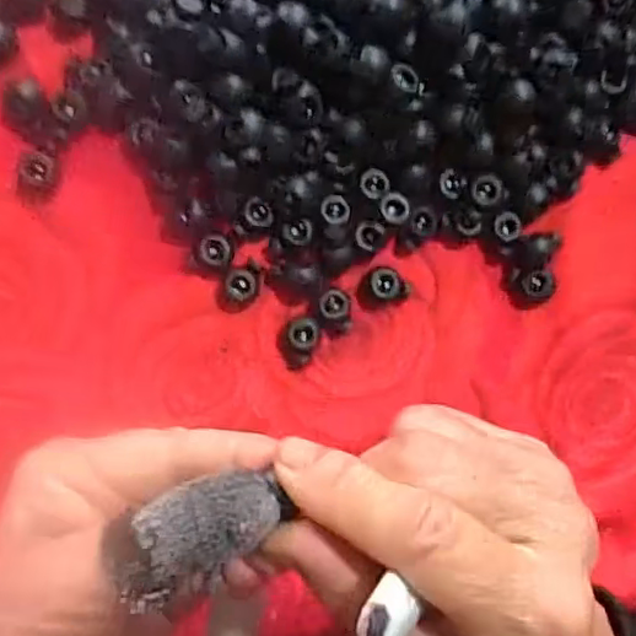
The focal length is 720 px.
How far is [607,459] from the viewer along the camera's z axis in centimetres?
29.6

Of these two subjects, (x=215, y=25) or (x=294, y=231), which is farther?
(x=294, y=231)

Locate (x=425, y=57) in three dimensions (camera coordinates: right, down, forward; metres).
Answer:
(0.041, -0.098, 0.277)

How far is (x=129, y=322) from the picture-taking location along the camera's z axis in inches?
11.49

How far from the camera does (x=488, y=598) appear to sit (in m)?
0.163

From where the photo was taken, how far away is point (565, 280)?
0.999 feet

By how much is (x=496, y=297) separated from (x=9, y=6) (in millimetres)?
219

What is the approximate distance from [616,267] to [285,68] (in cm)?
15.8

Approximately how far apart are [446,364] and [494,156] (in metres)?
0.086

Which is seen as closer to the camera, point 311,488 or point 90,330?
point 311,488

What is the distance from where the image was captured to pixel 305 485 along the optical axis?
18.0 cm

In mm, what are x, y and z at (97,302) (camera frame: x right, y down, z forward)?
(-86, -6, 291)

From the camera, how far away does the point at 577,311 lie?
11.96 inches

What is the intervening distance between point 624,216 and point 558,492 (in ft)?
0.524

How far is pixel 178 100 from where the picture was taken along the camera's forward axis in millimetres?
277

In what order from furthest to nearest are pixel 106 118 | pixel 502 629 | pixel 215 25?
1. pixel 106 118
2. pixel 215 25
3. pixel 502 629

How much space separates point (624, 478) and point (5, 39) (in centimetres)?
29.9

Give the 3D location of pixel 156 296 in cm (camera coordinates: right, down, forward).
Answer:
(-6.4, -0.8, 29.3)

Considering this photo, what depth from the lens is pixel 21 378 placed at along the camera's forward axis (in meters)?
0.286

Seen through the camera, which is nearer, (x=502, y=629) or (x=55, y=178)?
(x=502, y=629)

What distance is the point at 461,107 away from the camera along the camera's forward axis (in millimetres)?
281

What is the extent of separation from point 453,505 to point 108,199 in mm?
190

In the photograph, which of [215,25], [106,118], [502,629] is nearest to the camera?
[502,629]
